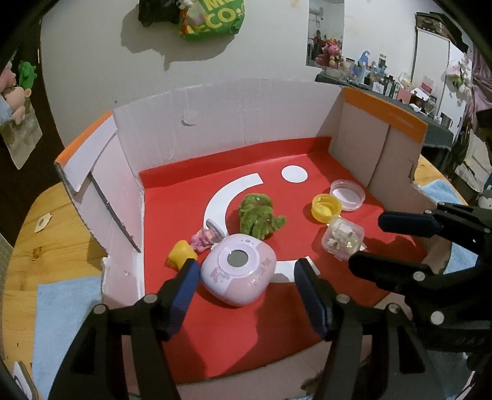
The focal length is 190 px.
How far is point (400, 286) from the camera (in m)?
0.068
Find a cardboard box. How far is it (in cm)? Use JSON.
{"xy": [376, 139], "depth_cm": 16.9}
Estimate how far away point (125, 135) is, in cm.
15.2
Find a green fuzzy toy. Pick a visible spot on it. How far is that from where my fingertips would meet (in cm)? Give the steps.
Where the fingertips would meet: pixel (246, 262), depth ≈ 13.1 cm
Green fuzzy toy: pixel (258, 222), depth ≈ 14.1 cm
Forward = object depth - fingertip depth = 14.1 - 13.1 = 1.0 cm
Right of the fingertips ≈ 1.0 cm
Down from the fingertips ≈ -2.8 cm
Straight-line distance = √(forward² + right² + down²) = √(1.0² + 1.0² + (-2.8)²) = 3.1 cm
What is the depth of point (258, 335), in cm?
10.5
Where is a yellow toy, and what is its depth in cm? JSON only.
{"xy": [181, 252], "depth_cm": 13.3}
